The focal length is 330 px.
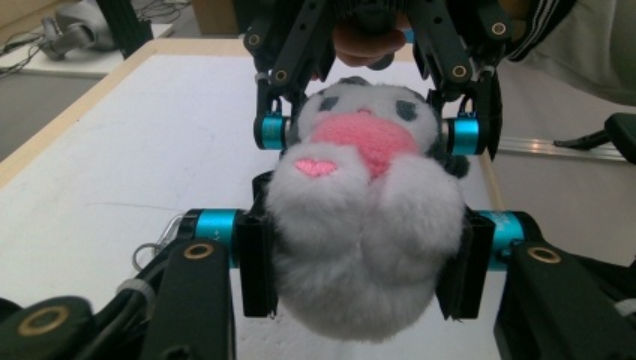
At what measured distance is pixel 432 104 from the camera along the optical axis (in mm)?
132

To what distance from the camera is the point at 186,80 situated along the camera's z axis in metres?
0.492

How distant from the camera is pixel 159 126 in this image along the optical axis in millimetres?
412

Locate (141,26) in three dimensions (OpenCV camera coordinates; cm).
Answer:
(-70.1, -61.0, 128.3)

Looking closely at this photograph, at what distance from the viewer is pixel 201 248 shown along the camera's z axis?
0.233 ft

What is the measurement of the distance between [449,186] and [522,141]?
1383 millimetres

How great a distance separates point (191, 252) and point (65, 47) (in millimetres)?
2486

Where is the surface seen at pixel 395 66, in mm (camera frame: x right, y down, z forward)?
(118, -173, 497)

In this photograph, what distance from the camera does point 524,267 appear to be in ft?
0.208

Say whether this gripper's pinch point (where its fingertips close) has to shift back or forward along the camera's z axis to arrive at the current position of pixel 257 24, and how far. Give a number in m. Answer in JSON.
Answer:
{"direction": "forward", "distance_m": 0.034}

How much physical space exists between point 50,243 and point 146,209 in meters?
0.085

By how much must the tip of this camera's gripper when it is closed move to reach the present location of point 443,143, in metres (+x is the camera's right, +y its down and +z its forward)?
(0.039, -0.022, 0.013)

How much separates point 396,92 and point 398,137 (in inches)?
0.87

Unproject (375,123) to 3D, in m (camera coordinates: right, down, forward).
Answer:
(0.015, -0.015, 0.085)

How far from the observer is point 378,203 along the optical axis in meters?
0.071

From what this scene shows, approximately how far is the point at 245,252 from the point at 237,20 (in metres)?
2.365

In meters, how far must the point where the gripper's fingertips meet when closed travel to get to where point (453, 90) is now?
0.065

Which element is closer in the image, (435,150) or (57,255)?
(435,150)

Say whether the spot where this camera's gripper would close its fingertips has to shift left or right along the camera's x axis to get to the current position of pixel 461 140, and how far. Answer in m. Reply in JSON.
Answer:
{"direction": "right", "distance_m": 0.046}

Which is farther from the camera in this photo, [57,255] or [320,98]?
[57,255]

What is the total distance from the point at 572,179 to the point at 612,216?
0.523ft

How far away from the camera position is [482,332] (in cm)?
22.7

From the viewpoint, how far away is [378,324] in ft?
0.241

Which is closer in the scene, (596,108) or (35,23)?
(596,108)

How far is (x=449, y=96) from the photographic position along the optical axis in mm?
134

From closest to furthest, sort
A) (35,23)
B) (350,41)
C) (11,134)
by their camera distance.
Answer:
(350,41) → (11,134) → (35,23)

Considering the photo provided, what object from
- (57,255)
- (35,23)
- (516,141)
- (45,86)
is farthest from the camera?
(35,23)
